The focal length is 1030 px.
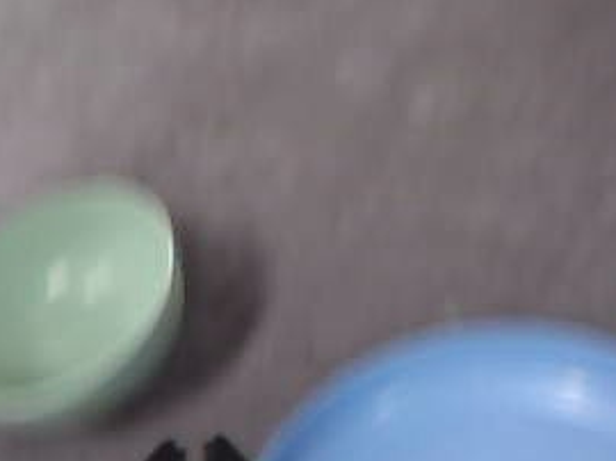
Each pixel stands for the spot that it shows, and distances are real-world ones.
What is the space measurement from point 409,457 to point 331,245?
0.132 metres

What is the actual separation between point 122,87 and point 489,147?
26.0 centimetres

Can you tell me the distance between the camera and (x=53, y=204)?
0.559m

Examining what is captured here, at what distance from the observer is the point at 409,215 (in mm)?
523

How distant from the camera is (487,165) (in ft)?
1.735

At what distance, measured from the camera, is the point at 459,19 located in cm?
60.7

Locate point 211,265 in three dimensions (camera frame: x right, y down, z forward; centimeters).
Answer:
(-5.1, 1.9, 54.3)

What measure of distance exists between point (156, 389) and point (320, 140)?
17.1 cm

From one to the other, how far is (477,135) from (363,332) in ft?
0.420

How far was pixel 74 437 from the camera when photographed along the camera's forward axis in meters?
0.498

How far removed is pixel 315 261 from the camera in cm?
52.3

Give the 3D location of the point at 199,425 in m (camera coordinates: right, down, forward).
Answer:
(-0.051, 0.091, 0.479)

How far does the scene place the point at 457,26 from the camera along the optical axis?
1.980 feet

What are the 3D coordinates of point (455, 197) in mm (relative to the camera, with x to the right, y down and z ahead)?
(72, -16, 522)

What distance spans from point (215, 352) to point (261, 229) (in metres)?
0.079

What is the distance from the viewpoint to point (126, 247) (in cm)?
53.7

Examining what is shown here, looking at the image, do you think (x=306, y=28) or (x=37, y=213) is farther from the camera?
(x=306, y=28)

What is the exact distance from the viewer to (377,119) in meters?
0.575

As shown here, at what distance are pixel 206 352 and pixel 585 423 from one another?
180 mm
